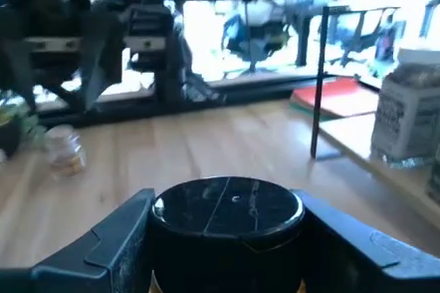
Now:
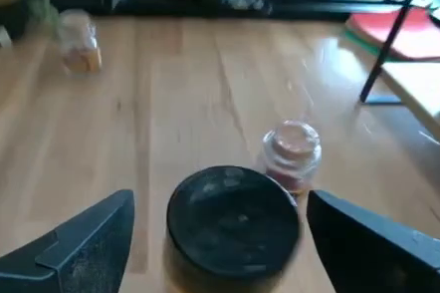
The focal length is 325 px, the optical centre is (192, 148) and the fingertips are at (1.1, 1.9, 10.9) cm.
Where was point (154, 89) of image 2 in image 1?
[132, 179]
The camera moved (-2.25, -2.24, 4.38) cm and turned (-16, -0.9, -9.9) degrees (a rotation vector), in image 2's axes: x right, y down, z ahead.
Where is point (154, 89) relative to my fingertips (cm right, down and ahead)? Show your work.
In image 1: (132, 179)
Lens distortion: small
With the camera's turn undone = (132, 179) rotated by (16, 0.9, 9.9) degrees = (140, 77)
Disparity in x = 140 - 154 = -14 px
Pixels from centre = 140 - 192 = -52 px
Depth = (focal length · move right - pixels from centre · move ahead) / disparity = (325 · (-2.25) - (-52) · 4.38) / (-14) = (-731.25 - (-227.76)) / (-14) = -503.49 / (-14) = 36.0 cm
Right of the camera = (x - centre x) · depth / focal length = (154 - 192) · 36.0 / 325 = -4.2 cm
Down from the camera = (y - centre y) · depth / focal length = (89 - 148) · 36.0 / 325 = -6.5 cm
From the fingertips = (right, down, depth) - fingertips = (-4.2, -6.5, 36.0) - (1.1, 1.9, 10.9) = (-5.3, -8.4, 25.1) cm
Between the fingers? no
